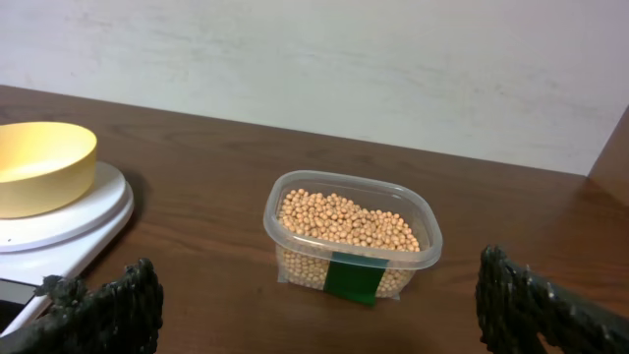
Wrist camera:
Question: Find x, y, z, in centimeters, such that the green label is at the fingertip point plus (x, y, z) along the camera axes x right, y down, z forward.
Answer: (3.6, 5.7, 18.3)

